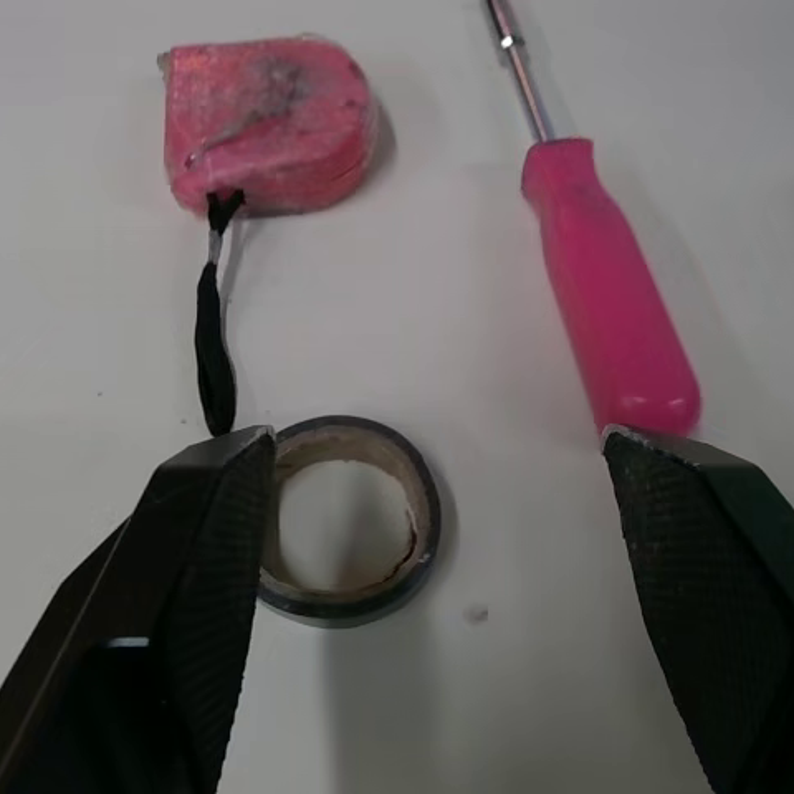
Is the pink tape measure or is the tape roll the farther one from the camera?
The pink tape measure sits farther back.
What's the actual width across the pink tape measure?
The pink tape measure: about 0.056 metres.
